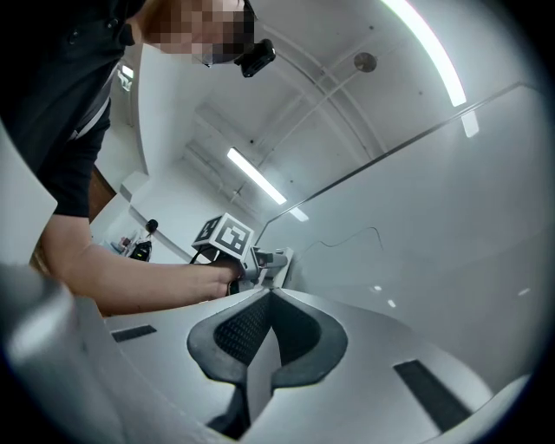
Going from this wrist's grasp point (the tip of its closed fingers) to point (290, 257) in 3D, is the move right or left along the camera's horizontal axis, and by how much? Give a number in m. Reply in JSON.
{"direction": "right", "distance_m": 0.041}

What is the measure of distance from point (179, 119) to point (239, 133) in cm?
115.3

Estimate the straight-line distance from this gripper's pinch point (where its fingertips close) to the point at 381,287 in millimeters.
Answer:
152

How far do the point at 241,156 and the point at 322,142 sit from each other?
131.7 cm

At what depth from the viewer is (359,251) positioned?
7.89 inches

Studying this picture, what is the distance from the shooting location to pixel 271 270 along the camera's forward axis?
308 mm

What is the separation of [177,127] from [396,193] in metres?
3.100

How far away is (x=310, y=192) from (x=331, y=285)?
2.643 metres

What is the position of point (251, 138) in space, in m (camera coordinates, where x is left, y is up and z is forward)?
(0.455, 1.543, 2.158)

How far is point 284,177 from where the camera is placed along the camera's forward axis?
257.9 cm

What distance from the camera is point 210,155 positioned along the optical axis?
103.39 inches

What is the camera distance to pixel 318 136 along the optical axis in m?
1.837

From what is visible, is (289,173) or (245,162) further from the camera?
(289,173)

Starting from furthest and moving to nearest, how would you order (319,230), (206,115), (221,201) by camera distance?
(221,201), (206,115), (319,230)

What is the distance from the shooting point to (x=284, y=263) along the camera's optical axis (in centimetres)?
29.5

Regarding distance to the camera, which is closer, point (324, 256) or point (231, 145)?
point (324, 256)

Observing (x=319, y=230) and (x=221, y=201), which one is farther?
(x=221, y=201)

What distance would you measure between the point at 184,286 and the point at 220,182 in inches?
123.77

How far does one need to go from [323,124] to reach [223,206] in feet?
8.888

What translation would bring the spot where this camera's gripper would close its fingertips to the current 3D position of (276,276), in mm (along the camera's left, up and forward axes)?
(-6, -72, 183)

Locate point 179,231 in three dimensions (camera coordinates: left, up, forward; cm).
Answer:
(198.9, -20.5, 231.4)

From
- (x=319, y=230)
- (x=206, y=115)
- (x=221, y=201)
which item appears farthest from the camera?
(x=221, y=201)

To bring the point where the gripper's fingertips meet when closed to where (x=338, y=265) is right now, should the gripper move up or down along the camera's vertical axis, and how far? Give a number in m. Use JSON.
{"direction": "down", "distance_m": 0.026}

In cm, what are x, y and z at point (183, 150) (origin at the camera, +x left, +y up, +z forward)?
(218.7, 168.1, 247.2)

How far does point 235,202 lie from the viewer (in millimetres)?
3274

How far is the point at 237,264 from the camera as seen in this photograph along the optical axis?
0.212 metres

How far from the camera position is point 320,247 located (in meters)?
0.290
